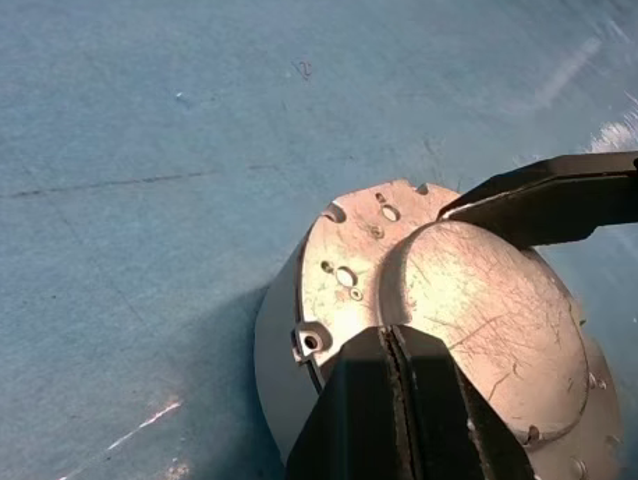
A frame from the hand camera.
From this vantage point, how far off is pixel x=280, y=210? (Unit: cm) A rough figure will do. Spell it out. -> nineteen centimetres
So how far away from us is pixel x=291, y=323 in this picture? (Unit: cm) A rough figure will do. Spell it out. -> eleven centimetres
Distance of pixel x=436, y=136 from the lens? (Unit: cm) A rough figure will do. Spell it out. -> twenty-six centimetres
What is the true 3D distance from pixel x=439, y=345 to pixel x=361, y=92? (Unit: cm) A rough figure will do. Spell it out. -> nineteen centimetres
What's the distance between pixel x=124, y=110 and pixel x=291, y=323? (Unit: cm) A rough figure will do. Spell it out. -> ten centimetres
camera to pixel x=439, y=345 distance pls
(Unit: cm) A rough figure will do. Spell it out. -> nine centimetres
